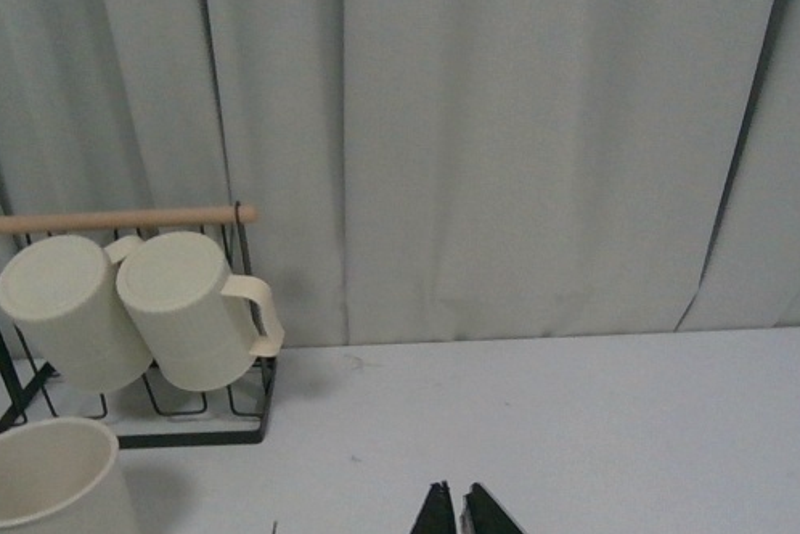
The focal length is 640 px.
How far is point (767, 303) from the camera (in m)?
0.637
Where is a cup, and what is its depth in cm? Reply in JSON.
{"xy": [44, 489], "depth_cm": 41.9}
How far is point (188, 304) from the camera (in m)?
0.423
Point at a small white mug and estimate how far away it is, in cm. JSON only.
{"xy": [58, 291], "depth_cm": 42.7}
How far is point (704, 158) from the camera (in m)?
0.532
